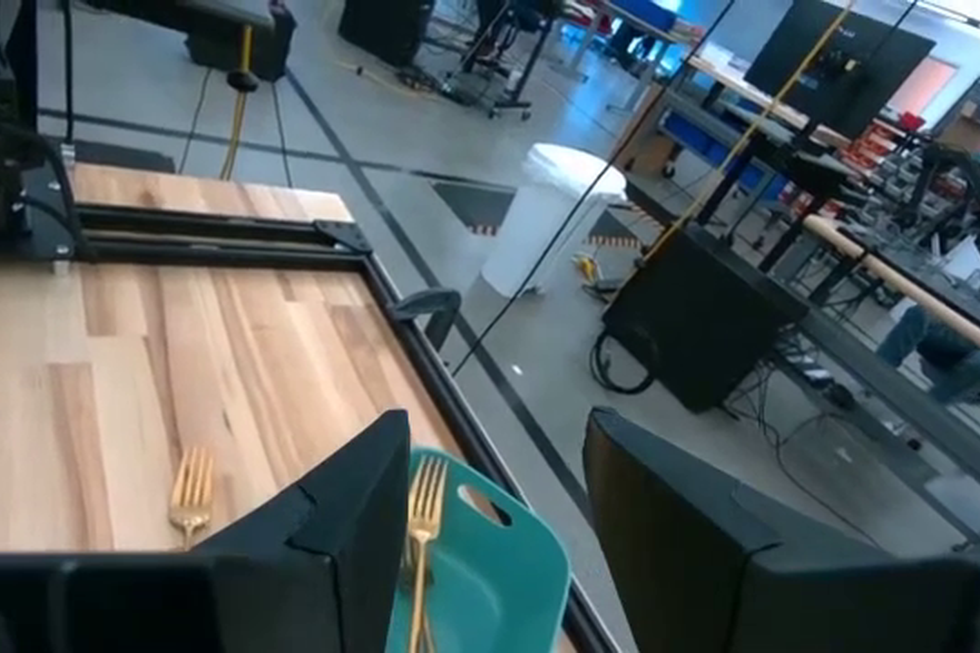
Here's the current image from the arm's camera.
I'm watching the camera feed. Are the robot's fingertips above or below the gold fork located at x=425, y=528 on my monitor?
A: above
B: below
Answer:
A
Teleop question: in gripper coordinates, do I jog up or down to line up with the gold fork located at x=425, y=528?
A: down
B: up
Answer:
A
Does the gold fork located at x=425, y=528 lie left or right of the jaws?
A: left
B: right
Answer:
A
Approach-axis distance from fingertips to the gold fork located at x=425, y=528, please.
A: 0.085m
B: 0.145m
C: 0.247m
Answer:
C
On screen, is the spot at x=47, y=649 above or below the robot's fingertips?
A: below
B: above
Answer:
A
